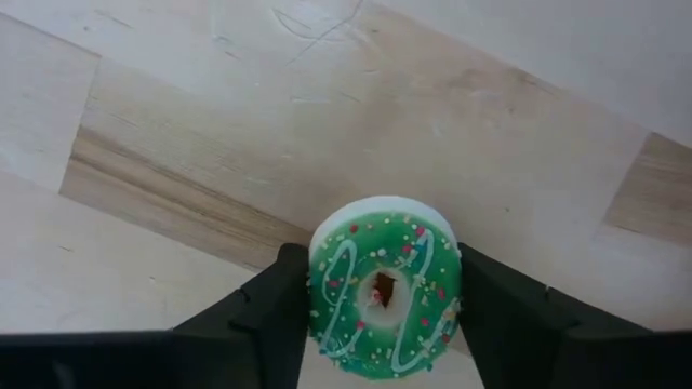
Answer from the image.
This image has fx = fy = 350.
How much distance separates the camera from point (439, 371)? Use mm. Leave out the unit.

109

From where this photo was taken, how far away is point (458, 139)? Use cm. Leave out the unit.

9.8

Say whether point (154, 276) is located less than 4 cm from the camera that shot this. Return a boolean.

False

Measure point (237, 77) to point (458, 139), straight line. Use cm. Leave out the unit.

6.2

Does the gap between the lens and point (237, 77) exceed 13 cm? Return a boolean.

False

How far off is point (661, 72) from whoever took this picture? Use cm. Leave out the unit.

9.6

